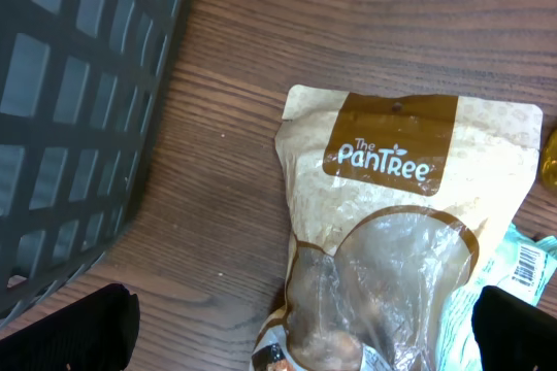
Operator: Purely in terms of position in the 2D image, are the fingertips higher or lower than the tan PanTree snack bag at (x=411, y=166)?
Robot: Lower.
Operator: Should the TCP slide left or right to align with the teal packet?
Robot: Right.
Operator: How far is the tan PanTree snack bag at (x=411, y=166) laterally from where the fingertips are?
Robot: Right by 2.7 inches.
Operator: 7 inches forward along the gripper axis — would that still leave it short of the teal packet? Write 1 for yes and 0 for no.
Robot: 0
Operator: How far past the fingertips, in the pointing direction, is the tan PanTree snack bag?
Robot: About 4.3 inches.
